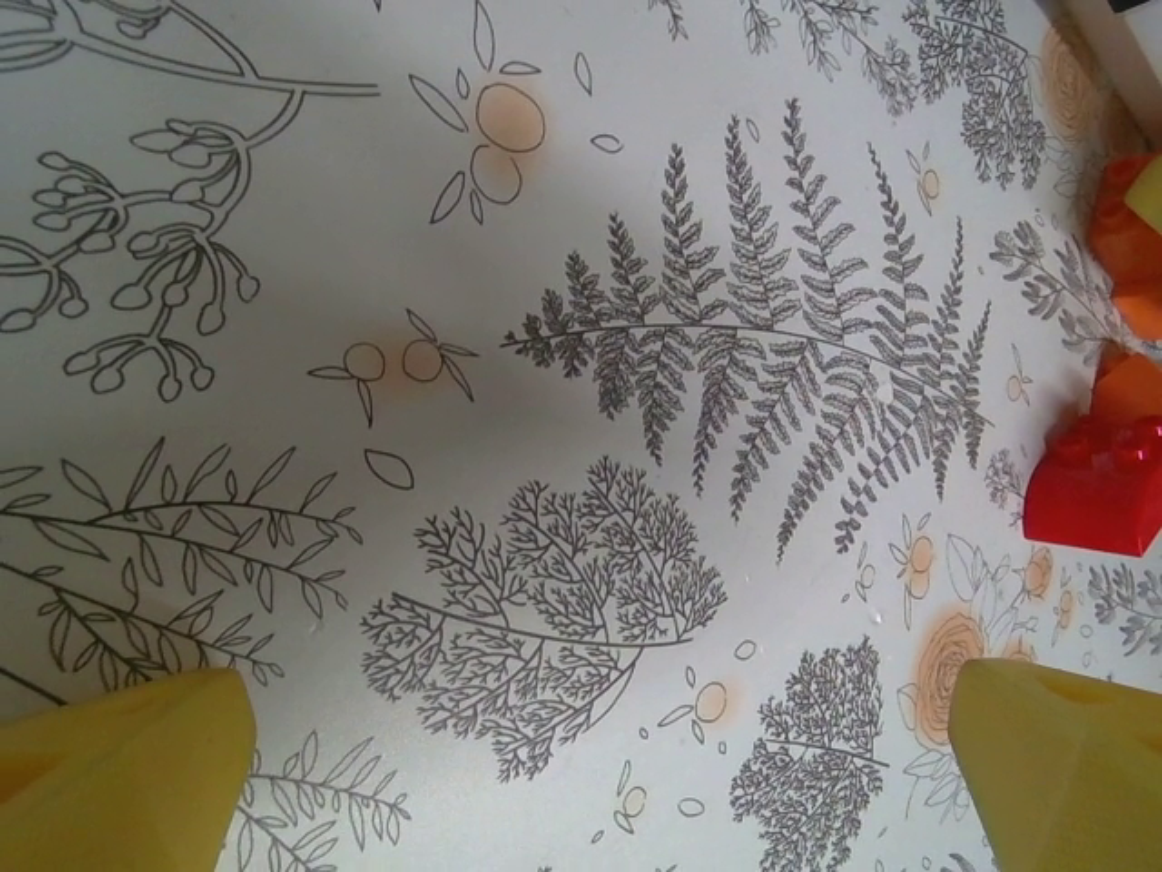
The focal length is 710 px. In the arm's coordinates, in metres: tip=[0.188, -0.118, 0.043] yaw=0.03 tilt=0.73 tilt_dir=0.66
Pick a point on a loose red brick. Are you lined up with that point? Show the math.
Loose red brick: at (1095, 480)
Where the gripper would land, going straight down: (487, 633)
Error right in the image: about 0.195 m
Error up in the image: about 0.013 m
Image right, in the arm's axes = (cos(yaw), sin(yaw)) = (cos(0.03), sin(0.03)) = (1.000, 0.030)
Image up, in the arm's axes = (-sin(yaw), cos(yaw)) = (-0.030, 1.000)
Move = error right * image right + error up * image up = 0.195 * (1.000, 0.030) + 0.013 * (-0.030, 1.000) = (0.195, 0.019) m
New position = tip + move = (0.188, -0.118) + (0.195, 0.019) = (0.383, -0.099) m
Length of the move = sqrt(0.195^2 + 0.019^2) = 0.196 m
Lined up (within 0.02 m)? 0.196 >= 0.02, so no
